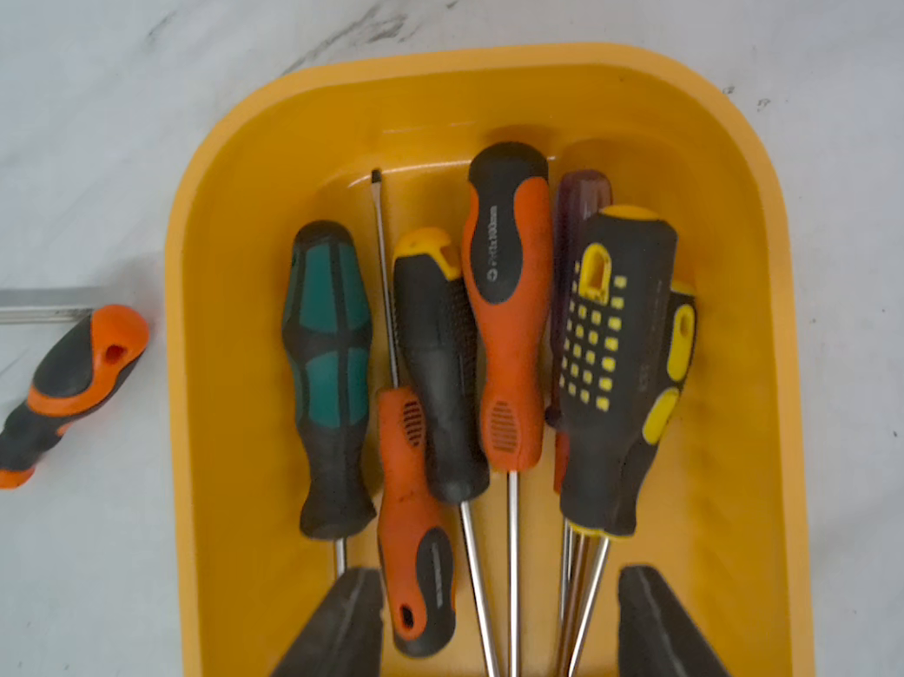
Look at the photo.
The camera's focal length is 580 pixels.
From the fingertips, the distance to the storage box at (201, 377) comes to 113 mm.
